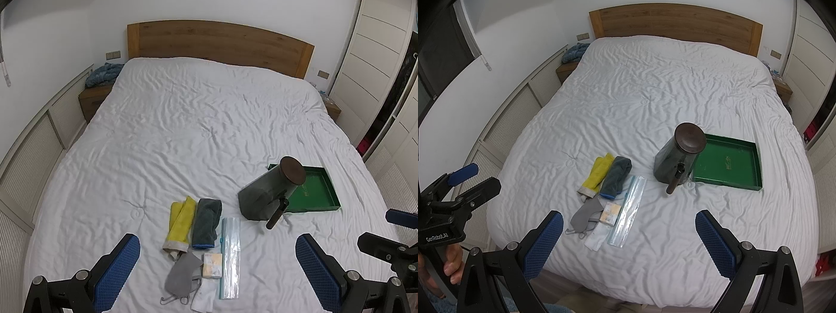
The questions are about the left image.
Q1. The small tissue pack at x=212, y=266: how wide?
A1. 54 mm

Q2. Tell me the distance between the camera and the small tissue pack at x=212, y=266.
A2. 488 mm

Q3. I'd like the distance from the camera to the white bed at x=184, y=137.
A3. 800 mm

